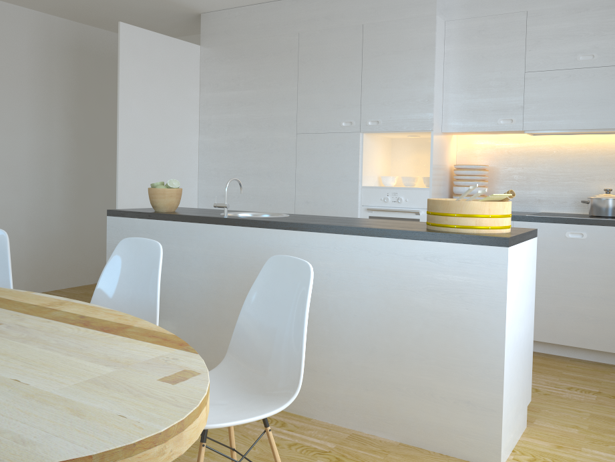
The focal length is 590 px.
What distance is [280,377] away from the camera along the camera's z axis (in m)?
1.93

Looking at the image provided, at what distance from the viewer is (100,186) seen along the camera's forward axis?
629 cm

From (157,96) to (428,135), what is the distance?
2.34 m

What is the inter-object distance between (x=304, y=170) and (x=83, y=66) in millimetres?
2755

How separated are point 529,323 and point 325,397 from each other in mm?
1030

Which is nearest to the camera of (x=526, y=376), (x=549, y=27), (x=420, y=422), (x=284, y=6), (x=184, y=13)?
(x=420, y=422)

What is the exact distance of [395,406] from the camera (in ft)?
8.86

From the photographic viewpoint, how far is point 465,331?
251cm

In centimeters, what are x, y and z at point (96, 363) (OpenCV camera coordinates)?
(-49, 31, 139)

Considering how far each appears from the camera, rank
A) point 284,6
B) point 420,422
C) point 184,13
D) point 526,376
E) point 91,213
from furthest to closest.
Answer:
point 91,213
point 184,13
point 284,6
point 526,376
point 420,422

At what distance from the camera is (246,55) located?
522cm

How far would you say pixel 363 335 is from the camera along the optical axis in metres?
2.76

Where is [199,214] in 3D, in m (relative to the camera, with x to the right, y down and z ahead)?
(-0.62, -0.10, 3.39)

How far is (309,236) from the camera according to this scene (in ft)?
9.45

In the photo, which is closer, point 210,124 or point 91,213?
point 210,124

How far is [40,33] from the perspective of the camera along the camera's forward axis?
5.54m

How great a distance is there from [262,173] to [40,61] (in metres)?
2.46

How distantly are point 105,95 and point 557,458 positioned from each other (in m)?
5.45

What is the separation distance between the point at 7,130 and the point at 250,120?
224 centimetres

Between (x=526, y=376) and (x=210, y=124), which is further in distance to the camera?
(x=210, y=124)

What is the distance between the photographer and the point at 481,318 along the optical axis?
247 centimetres

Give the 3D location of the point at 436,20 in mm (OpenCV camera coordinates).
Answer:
(954, -1557, 4309)

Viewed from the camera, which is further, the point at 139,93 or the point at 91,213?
the point at 91,213
